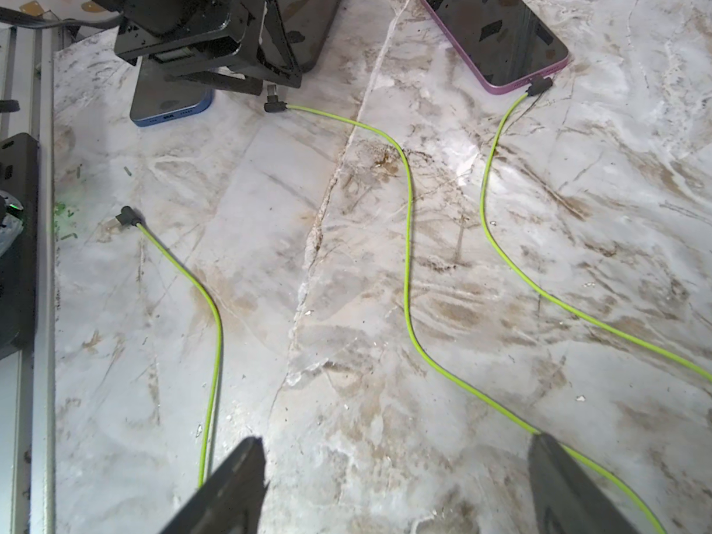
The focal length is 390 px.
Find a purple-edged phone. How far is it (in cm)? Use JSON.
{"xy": [512, 51], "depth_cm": 31.1}
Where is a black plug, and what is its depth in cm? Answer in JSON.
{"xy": [127, 216], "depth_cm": 28.6}
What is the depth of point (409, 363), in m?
0.215
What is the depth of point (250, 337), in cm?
23.5
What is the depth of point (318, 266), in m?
0.252
